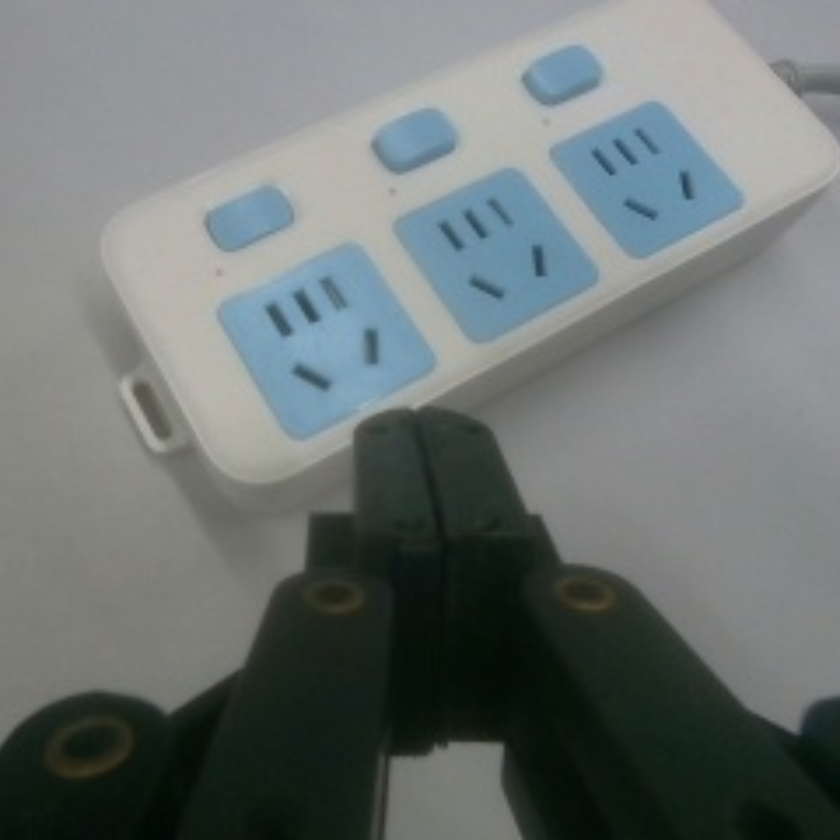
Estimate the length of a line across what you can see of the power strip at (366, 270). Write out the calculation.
True size ≈ 17.7 cm
Endpoints: (128, 400), (758, 57)
Size in the image = √((758 - 128)² + (400 - 57)²) = 717 px
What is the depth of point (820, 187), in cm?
17.9
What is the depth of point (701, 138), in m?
0.180
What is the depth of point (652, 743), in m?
0.054
